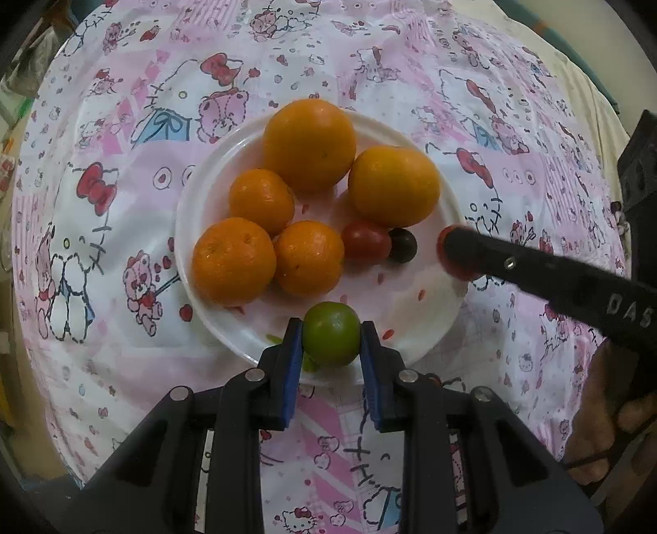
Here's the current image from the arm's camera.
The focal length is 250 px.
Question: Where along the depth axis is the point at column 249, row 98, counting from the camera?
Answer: 0.172 m

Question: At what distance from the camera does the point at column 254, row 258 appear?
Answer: 0.114 m

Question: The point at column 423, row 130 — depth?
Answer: 0.203 m

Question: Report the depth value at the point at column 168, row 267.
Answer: 0.133 m

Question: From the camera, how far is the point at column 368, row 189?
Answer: 0.147 m

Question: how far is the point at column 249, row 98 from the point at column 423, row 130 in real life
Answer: 0.158 m

